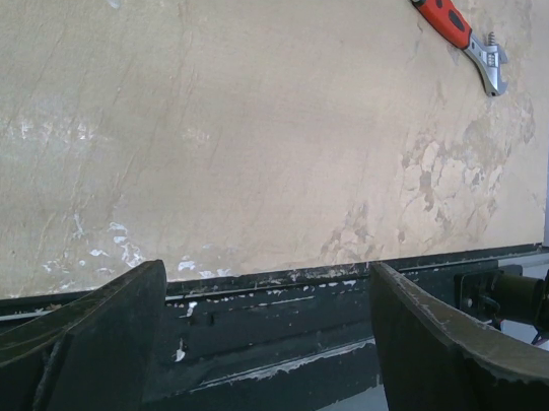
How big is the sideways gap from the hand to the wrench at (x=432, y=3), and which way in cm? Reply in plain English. It's 17 cm to the right.
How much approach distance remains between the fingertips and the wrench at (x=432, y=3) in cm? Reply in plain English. Around 40 cm forward.
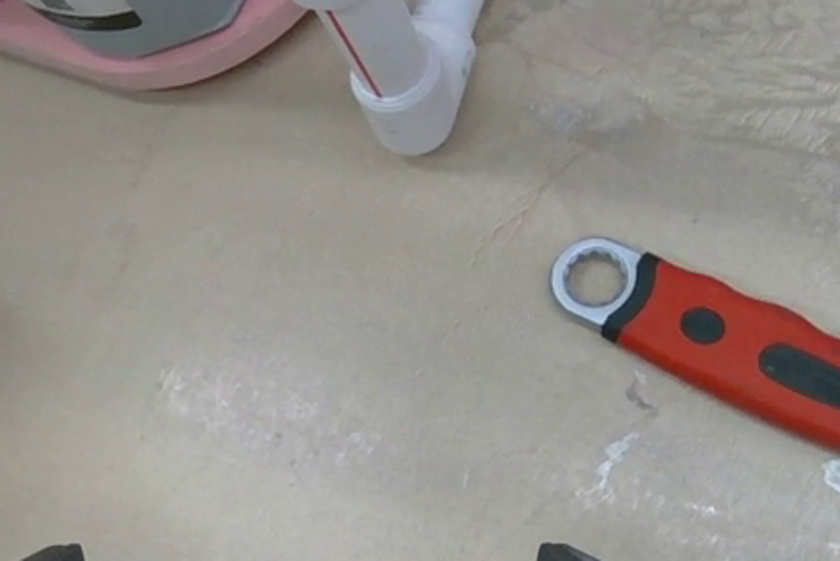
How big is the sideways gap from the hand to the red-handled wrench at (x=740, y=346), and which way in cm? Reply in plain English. It's 14 cm to the right.
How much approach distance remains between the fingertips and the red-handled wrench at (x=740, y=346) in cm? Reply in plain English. Around 12 cm forward.
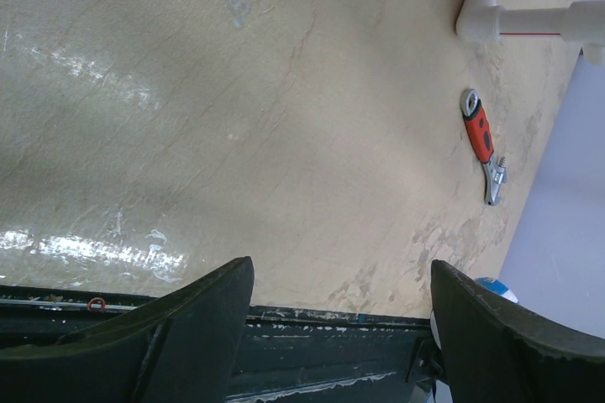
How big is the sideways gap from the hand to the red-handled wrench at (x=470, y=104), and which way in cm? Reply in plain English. It's 15 cm to the right.
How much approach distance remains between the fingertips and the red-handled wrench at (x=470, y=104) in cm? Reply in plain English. Around 33 cm forward.
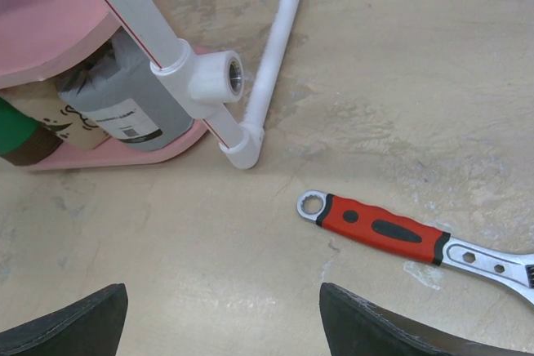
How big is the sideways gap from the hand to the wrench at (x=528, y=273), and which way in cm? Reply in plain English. It's 23 cm to the right.
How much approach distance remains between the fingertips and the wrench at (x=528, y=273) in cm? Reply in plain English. Around 7 cm forward.
